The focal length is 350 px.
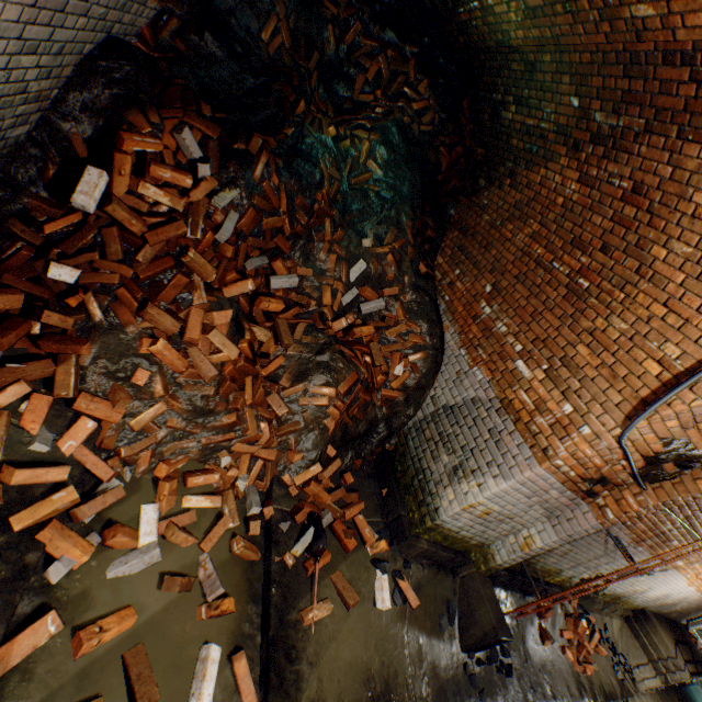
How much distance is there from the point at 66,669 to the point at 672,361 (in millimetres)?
4534

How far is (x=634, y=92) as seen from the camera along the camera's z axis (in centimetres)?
288

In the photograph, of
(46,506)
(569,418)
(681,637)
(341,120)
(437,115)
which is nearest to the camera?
(46,506)

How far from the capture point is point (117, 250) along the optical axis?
2764 mm

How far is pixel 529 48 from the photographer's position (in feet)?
12.6

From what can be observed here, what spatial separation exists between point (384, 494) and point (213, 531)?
6.88 ft

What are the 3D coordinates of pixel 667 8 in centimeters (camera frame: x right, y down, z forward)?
(196, -212, 217)

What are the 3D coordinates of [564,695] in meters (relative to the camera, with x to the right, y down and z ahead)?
(3.23, 5.22, 5.31)

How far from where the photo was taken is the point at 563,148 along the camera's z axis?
388 centimetres

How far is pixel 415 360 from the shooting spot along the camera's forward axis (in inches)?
183

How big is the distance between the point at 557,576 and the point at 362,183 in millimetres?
7139

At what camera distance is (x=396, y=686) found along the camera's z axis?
3.23 meters

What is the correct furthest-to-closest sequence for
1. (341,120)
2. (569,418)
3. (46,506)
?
(341,120), (569,418), (46,506)

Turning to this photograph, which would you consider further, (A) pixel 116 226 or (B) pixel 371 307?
(B) pixel 371 307

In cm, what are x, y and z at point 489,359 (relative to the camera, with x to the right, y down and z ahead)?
(170, 10, 431)

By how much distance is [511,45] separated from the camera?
12.7 ft

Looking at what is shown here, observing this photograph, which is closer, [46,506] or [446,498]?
[46,506]

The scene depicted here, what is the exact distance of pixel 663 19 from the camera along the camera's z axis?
225 cm

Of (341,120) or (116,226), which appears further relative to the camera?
(341,120)

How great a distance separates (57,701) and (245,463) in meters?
1.88

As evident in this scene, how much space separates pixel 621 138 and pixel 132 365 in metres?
4.62

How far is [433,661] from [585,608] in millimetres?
5850

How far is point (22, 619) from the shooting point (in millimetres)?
1920
